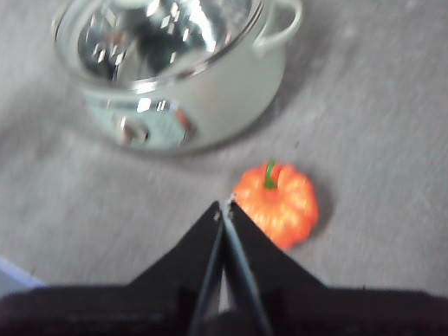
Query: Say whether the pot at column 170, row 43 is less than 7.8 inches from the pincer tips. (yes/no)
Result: No
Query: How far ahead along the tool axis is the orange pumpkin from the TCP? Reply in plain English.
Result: About 8.1 inches, forward only.
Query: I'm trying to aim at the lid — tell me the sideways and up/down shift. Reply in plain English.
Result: You'd go 4.2 inches left and 0.6 inches up.
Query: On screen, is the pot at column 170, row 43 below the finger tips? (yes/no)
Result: No.
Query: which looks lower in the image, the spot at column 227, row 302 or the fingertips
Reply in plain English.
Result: In the image, the spot at column 227, row 302 appears lower than the fingertips.
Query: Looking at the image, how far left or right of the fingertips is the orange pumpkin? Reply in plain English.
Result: Around 1.9 inches right.
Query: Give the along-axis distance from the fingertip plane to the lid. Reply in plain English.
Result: 16.6 inches along the approach axis.
